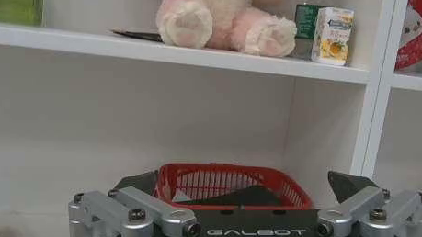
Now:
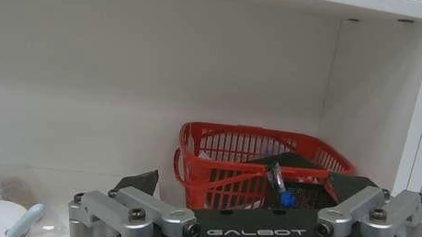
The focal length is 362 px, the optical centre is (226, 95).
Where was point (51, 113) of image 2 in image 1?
[38, 163]
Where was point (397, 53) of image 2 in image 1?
[340, 105]
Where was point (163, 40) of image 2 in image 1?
[138, 93]
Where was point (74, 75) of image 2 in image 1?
[58, 128]
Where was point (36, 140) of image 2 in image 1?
[24, 188]
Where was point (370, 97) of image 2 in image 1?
[321, 140]
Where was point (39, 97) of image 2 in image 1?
[25, 150]
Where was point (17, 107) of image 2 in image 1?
[5, 159]
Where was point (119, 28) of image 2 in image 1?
[99, 83]
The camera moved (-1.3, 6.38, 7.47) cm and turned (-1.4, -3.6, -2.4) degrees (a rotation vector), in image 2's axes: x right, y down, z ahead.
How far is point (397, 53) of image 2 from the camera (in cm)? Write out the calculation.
Match in image 1: (340, 105)
Lens distortion: small
With the camera's turn undone = (340, 105) rotated by (1.4, 3.6, 2.4) degrees = (365, 102)
Shift in y = 102 - 53 = 49 px
Pixels from centre = 102 - 95 = 7 px
Depth = (focal length * move down - pixels from centre * move ahead) / shift = (362 * 6.38 - 7 * 7.47) / 49 = (2309.56 - 52.29) / 49 = 2257.27 / 49 = 46.1 cm
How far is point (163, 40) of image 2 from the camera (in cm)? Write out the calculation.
Match in image 1: (138, 93)
Lens distortion: small
With the camera's turn undone = (138, 93) rotated by (1.4, 3.6, 2.4) degrees = (162, 81)
Shift in y = 81 - 40 = 41 px
Pixels from centre = 81 - 95 = -14 px
Depth = (focal length * move down - pixels from centre * move ahead) / shift = (362 * 6.38 - (-14) * 7.47) / 41 = (2309.56 - (-104.58)) / 41 = 2414.14 / 41 = 58.9 cm
